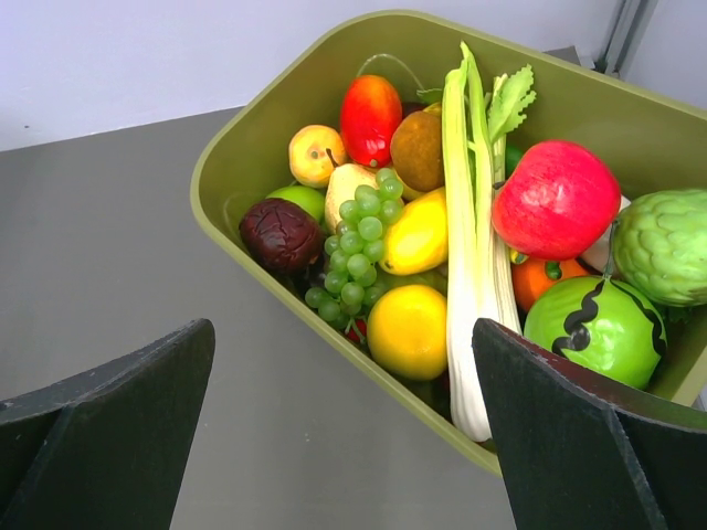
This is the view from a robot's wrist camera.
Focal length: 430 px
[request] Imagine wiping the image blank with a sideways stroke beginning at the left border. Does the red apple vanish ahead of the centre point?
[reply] No.
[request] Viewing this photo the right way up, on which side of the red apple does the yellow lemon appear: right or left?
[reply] Left.
